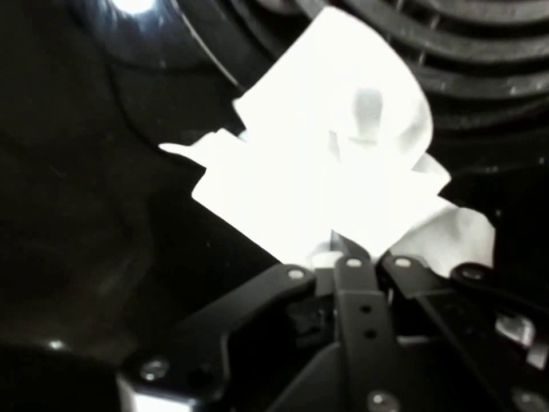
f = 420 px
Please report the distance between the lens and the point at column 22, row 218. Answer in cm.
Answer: roughly 17.8 cm
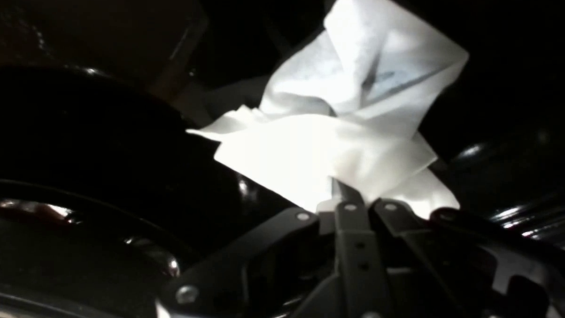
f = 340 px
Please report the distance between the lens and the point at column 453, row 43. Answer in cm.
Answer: roughly 12.9 cm
